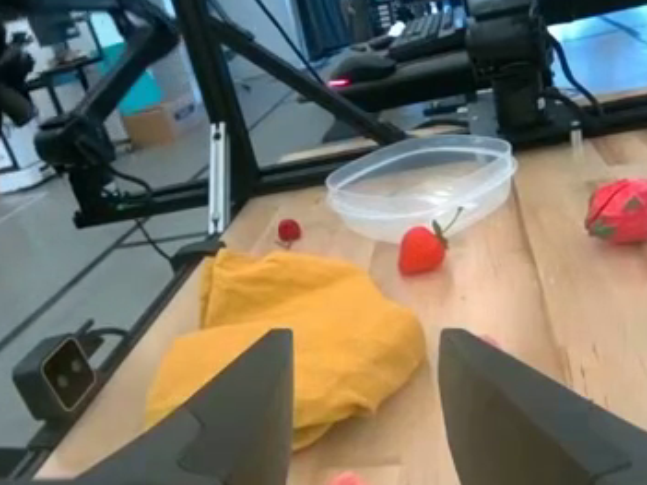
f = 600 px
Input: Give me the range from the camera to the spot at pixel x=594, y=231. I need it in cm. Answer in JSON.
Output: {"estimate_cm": 46.9}
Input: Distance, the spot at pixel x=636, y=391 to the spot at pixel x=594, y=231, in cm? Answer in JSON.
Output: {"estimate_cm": 17.5}
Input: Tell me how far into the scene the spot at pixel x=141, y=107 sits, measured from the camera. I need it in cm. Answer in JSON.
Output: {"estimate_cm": 538.7}
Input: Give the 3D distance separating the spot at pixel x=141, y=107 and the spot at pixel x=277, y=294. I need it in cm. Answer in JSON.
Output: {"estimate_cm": 531.0}
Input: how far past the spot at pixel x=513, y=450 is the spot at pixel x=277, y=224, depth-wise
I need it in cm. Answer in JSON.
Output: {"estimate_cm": 63.0}
